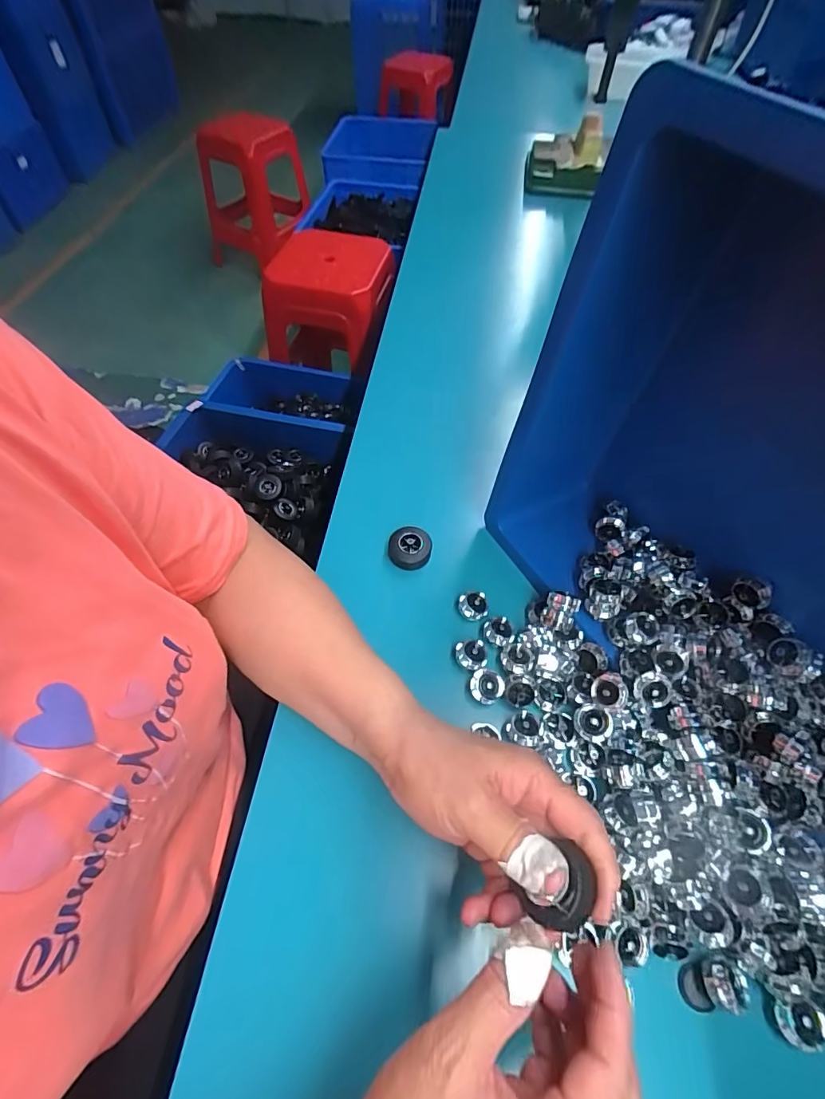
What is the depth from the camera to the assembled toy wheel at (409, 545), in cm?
42.1
